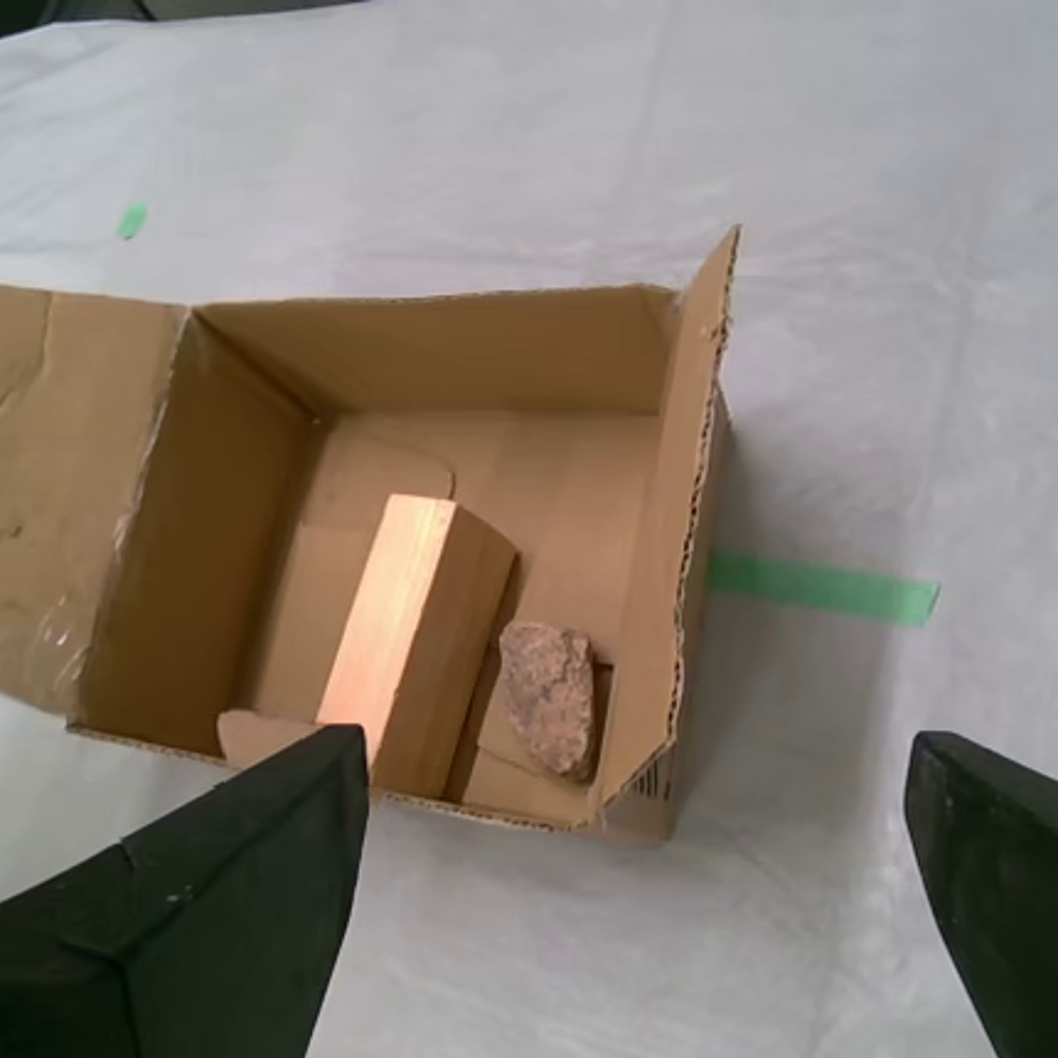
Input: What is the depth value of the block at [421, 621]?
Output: Approximately 388 millimetres.
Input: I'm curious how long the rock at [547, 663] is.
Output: 58 millimetres.
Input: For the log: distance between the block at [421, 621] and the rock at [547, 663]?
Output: Straight line: 55 millimetres.
